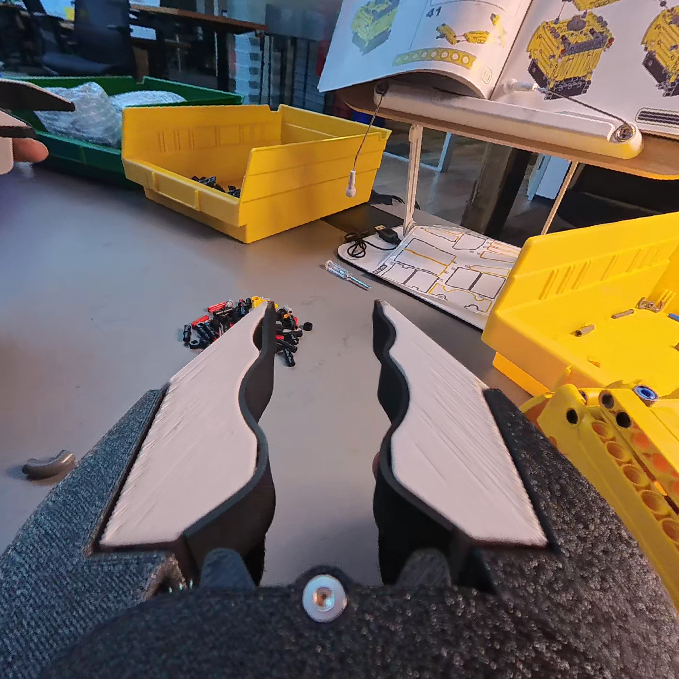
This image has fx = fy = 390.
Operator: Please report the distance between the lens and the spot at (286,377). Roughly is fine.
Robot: 11 inches
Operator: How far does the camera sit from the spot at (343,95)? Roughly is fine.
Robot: 15 inches
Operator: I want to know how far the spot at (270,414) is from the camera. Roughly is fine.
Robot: 10 inches
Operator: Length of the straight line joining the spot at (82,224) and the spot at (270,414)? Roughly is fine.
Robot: 14 inches
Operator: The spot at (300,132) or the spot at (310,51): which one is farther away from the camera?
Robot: The spot at (310,51)
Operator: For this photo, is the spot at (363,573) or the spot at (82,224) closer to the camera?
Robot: The spot at (363,573)
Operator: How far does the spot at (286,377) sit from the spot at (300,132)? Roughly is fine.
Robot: 21 inches
